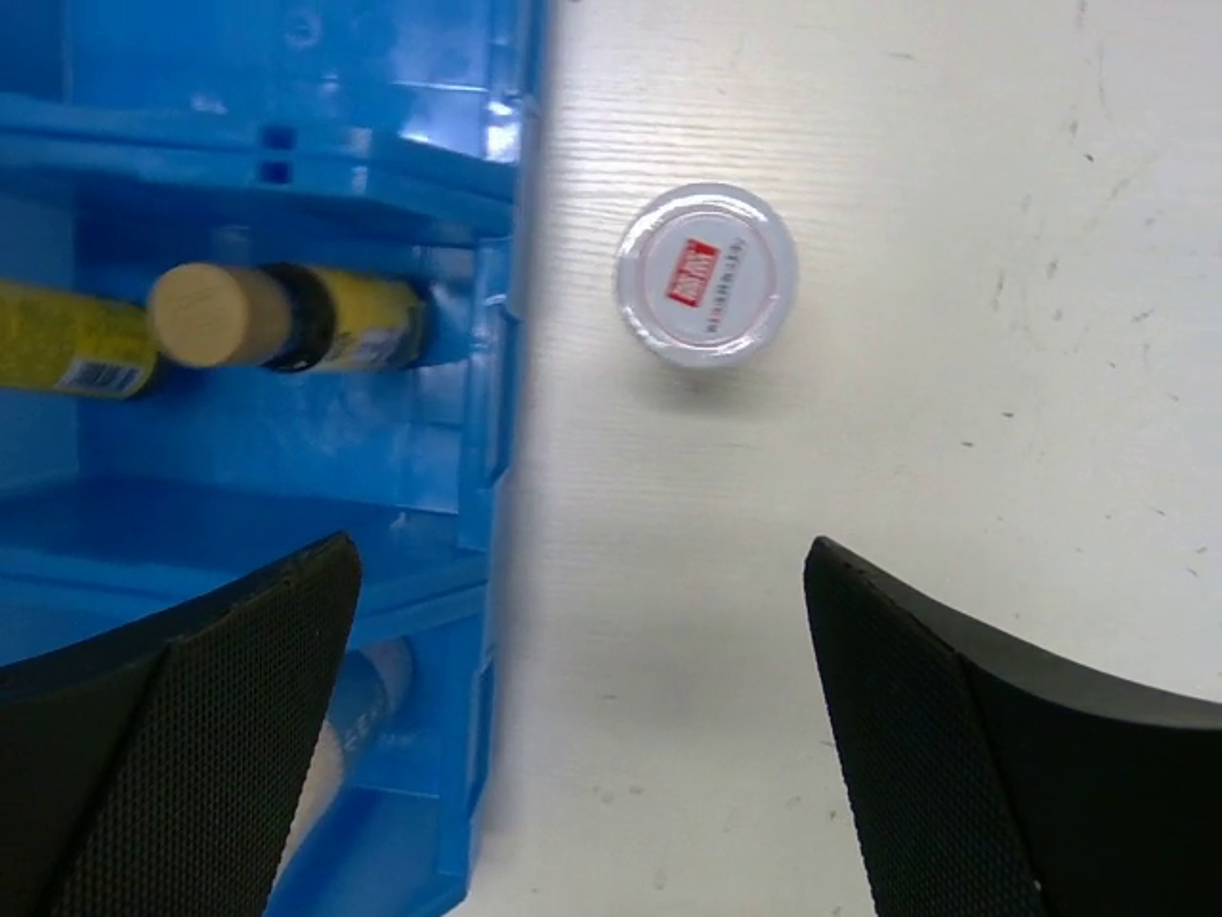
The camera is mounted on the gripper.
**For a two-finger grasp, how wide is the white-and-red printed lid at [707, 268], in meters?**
Close to 0.059 meters.

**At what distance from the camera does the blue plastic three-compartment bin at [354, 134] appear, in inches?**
9.2 inches or so.

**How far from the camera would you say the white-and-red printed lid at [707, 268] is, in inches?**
Around 9.7 inches.

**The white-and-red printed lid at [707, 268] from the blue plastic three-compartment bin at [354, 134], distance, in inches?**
Close to 4.7 inches.

